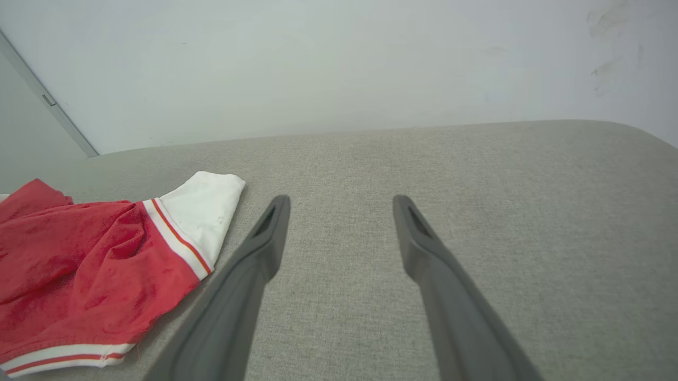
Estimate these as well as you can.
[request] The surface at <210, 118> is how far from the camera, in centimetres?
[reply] 69.0
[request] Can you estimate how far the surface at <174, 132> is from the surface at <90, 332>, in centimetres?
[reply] 67.9
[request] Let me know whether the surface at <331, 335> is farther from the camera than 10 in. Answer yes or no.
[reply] no
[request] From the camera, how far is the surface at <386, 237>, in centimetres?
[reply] 23.6
